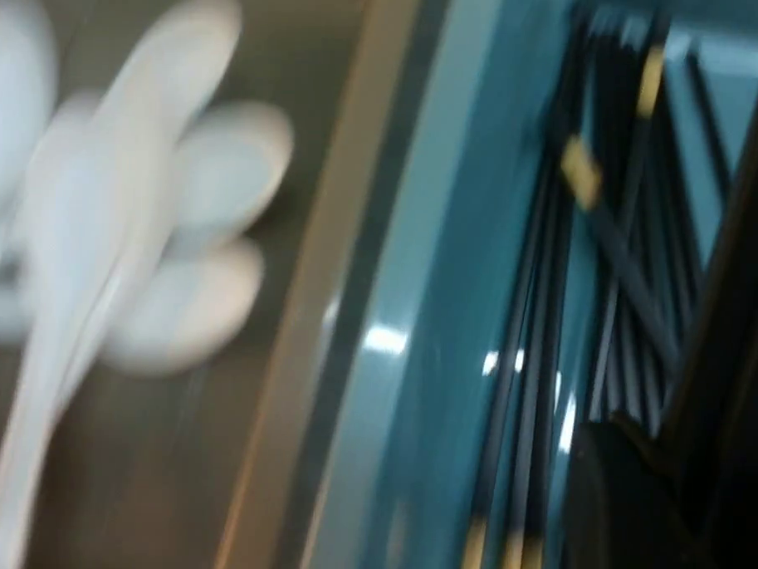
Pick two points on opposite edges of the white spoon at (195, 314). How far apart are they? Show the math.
Real size ≈ 3.5 cm
Edges: (152, 281), (228, 340)
Size in the image = √((228 - 152)² + (340 - 281)²) = 96 px
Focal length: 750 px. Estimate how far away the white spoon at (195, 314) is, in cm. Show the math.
Depth = focal length × real size / size in the image = 750 × 3.5 / 96 = 27.3 cm
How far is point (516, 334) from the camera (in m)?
0.272
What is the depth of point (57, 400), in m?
0.268
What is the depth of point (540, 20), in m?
0.275
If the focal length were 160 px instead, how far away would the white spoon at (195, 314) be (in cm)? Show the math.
Depth = focal length × real size / size in the image = 160 × 3.5 / 96 = 5.8 cm
